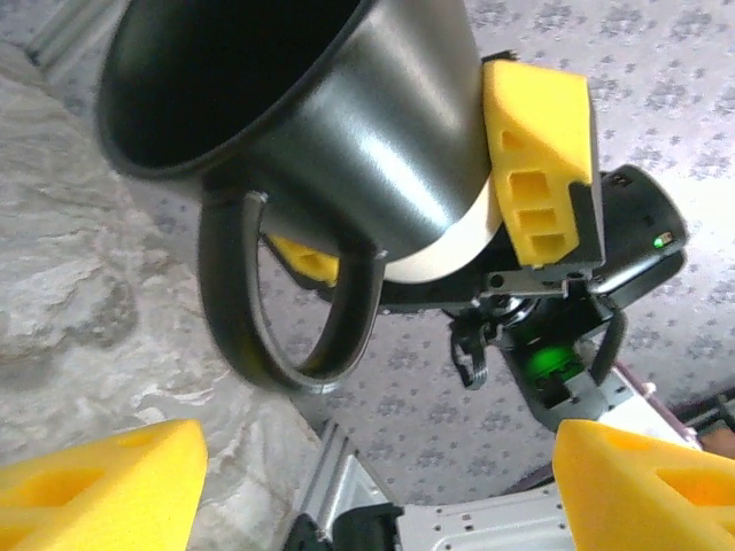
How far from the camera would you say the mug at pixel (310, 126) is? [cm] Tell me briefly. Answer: Somewhere near 7.5 cm.
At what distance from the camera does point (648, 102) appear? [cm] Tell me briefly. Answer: Close to 60.9 cm.
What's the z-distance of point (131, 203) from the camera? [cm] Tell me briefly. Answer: Around 63.8 cm.
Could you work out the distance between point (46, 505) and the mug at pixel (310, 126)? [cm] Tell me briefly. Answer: About 6.9 cm.
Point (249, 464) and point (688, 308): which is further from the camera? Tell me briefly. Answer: Point (688, 308) is more distant.
